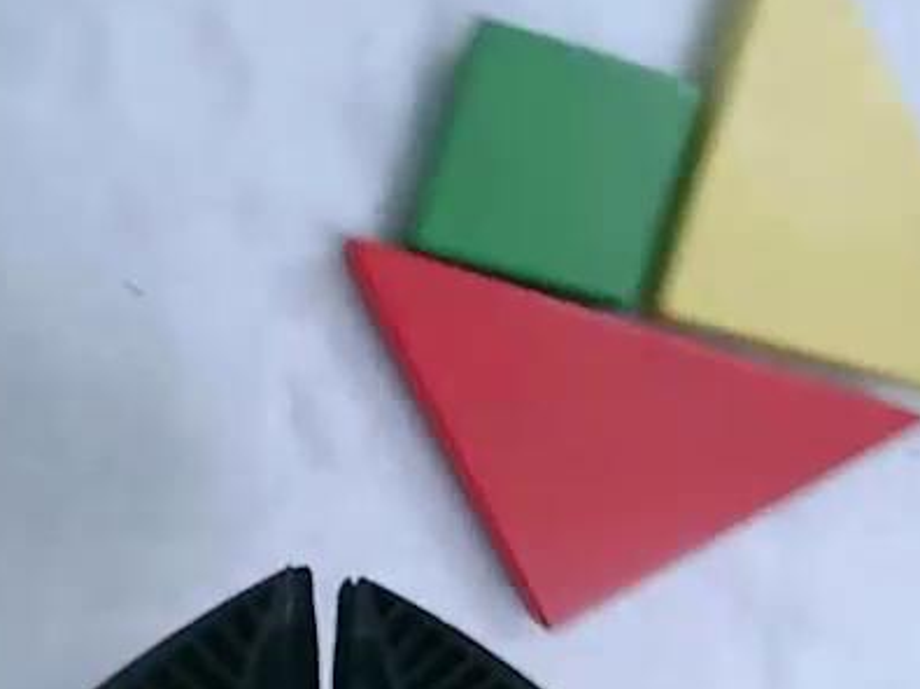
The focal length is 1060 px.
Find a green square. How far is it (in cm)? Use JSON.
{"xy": [560, 161], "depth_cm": 16.2}
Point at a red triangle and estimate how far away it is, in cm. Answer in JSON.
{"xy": [613, 431], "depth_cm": 15.9}
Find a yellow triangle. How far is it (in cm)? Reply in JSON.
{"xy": [834, 222], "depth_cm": 16.3}
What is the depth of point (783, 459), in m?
0.161
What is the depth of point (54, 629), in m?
0.158
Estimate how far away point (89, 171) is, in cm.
15.9
